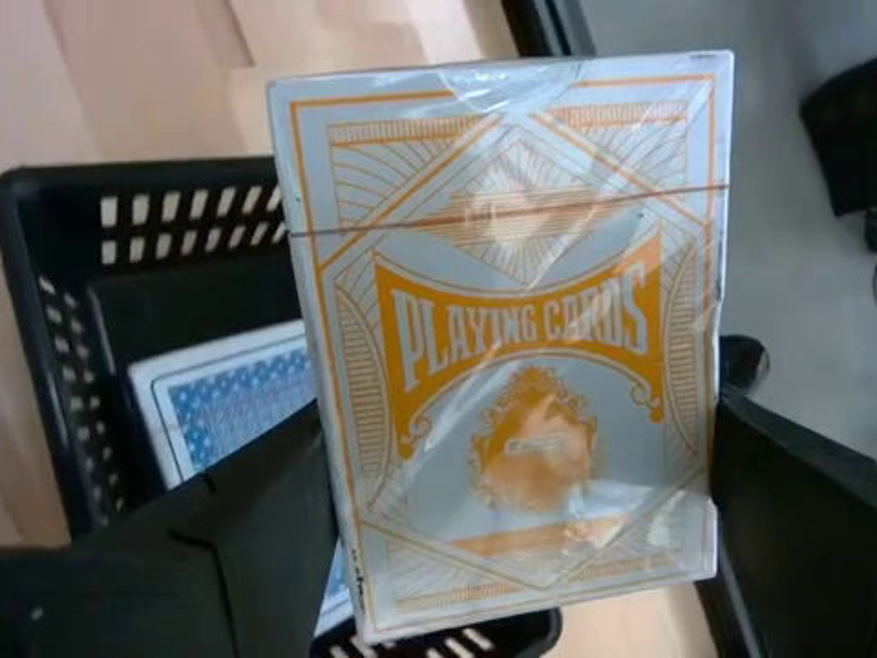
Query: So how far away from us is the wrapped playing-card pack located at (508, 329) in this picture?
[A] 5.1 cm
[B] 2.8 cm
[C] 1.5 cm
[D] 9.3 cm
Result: [D]
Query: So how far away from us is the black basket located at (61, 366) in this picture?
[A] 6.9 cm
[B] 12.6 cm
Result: [B]
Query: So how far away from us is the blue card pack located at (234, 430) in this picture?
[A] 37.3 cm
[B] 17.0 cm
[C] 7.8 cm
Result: [B]
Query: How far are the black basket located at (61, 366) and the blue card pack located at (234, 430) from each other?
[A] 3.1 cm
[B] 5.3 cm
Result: [B]
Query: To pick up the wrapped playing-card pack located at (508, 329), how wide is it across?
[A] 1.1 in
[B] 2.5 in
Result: [B]
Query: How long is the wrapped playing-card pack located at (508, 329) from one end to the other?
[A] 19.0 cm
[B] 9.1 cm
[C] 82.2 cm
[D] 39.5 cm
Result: [B]
